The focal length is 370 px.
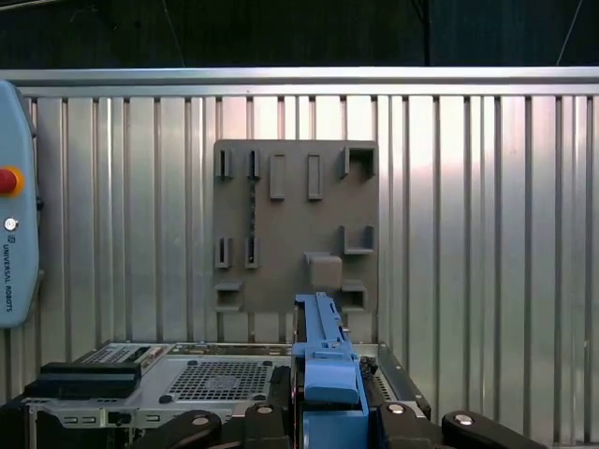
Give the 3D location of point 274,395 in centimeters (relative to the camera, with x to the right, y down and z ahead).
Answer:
(-0.8, 5.6, 12.5)

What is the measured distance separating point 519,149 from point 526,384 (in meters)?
0.306

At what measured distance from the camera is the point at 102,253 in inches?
18.58

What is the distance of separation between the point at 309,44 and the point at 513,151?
3.313 feet

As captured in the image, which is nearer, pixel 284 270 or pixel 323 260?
pixel 323 260

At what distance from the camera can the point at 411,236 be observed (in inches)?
18.64

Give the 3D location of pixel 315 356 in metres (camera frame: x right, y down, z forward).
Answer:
(0.006, 0.048, 0.138)

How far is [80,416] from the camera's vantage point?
0.302 meters

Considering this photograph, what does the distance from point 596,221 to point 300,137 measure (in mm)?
397

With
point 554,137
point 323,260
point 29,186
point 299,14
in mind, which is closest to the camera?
point 323,260

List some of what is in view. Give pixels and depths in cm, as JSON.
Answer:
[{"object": "teach pendant", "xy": [14, 243], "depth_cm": 42.9}, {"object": "holder plate", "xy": [295, 187], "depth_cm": 46.0}]

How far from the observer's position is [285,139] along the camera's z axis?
46.4cm

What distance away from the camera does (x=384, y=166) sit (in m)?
0.473

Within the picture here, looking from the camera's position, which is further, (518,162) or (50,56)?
(50,56)

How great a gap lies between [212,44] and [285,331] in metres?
1.161

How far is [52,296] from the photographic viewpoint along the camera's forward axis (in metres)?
0.472

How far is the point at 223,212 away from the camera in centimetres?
46.3

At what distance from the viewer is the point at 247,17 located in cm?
128.6
